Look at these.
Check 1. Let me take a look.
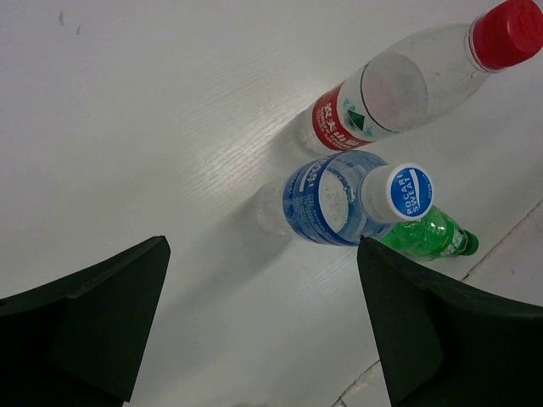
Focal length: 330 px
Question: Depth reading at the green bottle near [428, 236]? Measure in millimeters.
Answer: I'd estimate 345 mm.

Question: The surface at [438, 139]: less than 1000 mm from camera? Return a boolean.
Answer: true

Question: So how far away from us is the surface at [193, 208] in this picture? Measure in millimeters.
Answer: Around 332 mm.

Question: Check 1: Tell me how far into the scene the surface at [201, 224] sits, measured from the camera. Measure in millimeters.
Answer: The camera is 334 mm from the surface at [201, 224].

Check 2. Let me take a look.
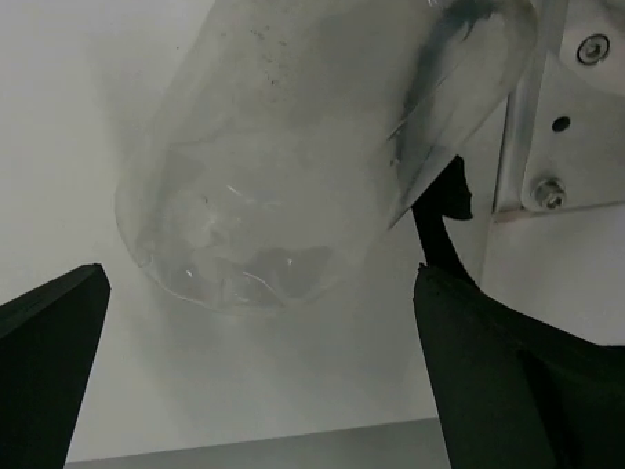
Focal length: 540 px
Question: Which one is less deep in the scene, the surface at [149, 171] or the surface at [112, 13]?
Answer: The surface at [112, 13] is closer to the camera.

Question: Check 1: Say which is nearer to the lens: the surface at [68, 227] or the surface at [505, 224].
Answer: That's the surface at [68, 227].

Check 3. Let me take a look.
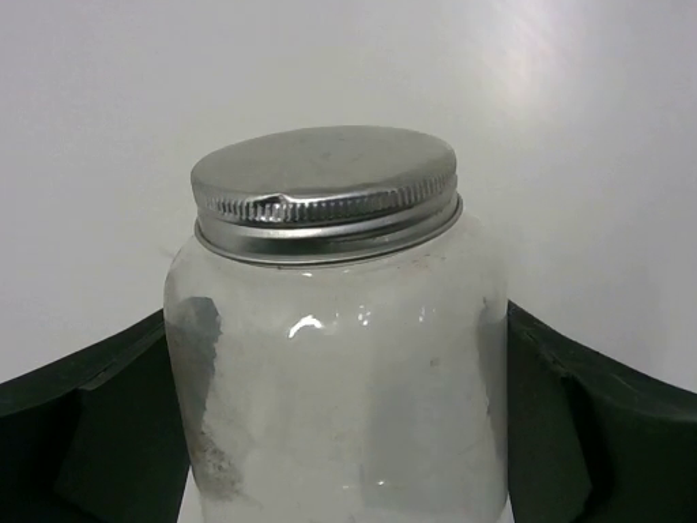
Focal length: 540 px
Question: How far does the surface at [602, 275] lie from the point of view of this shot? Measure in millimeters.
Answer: 260 mm or so.

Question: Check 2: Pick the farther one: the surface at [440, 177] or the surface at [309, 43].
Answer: The surface at [440, 177] is the more distant one.

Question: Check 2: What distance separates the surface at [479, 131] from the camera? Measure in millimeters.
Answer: It's roughly 196 mm from the lens.

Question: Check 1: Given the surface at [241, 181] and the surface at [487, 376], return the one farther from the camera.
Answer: Probably the surface at [241, 181].

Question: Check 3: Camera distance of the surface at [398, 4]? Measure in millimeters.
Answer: 278 mm or so.

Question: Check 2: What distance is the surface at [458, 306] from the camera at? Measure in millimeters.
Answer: 118 mm.

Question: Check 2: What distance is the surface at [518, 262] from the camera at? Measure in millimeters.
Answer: It's 248 mm away.

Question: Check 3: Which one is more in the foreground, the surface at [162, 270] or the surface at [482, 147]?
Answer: That's the surface at [482, 147].

